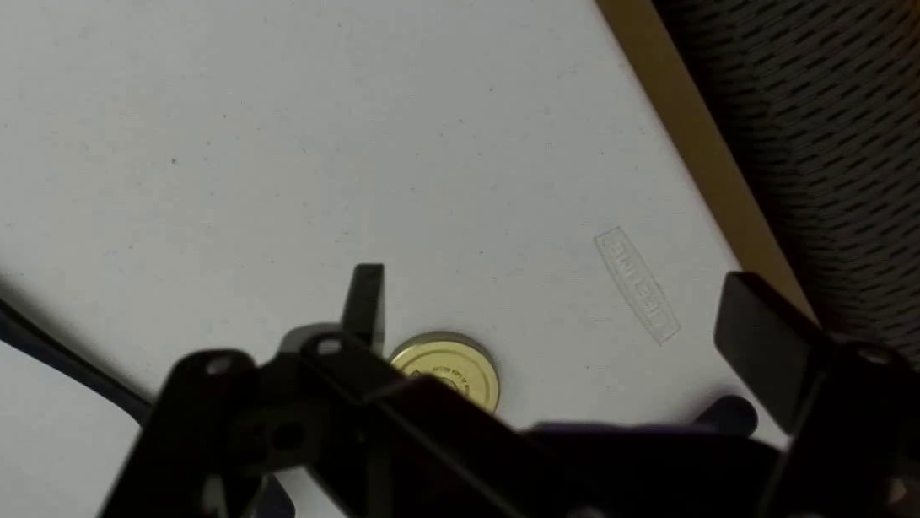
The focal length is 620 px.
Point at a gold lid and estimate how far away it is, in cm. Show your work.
Pixel: (440, 353)
Edges: (405, 341), (499, 384)
Size in the image = sqrt((499 - 405)^2 + (384 - 341)^2) = 103 px
True size ≈ 5.6 cm
Depth = focal length * true size / size in the image = 620 * 5.6 / 103 = 33.7 cm
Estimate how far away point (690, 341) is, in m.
0.350
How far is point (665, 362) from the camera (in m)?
0.352
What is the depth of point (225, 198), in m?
0.301
